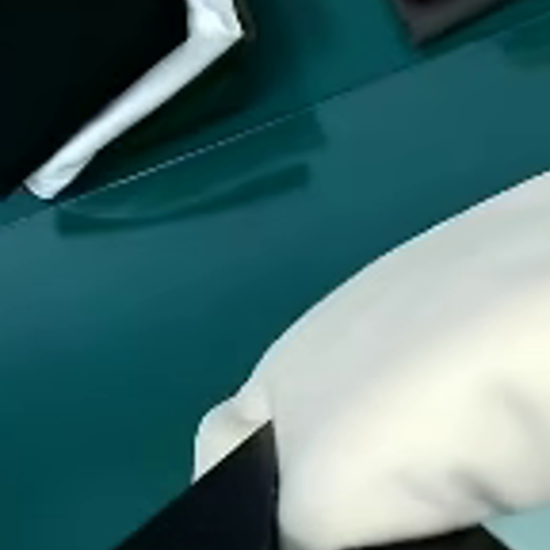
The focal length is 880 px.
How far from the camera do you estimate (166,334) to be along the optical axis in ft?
1.695

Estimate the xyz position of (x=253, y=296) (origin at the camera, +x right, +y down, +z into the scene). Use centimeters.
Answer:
(-1.2, 1.2, 50.4)

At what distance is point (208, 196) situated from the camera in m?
0.538

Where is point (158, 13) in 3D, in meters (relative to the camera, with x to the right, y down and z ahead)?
(-0.062, -0.139, 0.470)

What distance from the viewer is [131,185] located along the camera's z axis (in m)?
0.562

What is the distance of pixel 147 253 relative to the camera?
0.538 meters

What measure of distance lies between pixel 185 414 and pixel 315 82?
214 millimetres

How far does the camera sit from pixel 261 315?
0.499 m

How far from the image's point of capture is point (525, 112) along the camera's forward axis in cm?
48.3

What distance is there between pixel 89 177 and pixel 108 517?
221mm

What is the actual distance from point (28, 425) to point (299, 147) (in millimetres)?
236

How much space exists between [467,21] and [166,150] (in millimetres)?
199

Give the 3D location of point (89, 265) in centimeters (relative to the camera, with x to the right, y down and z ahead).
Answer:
(-11.6, -0.6, 54.8)

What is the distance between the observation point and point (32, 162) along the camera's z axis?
1.733 feet

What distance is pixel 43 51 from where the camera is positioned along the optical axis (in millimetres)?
522

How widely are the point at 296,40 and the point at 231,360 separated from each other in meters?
0.208

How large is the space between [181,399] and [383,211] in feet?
0.513

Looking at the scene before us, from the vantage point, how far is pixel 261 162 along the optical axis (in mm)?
532
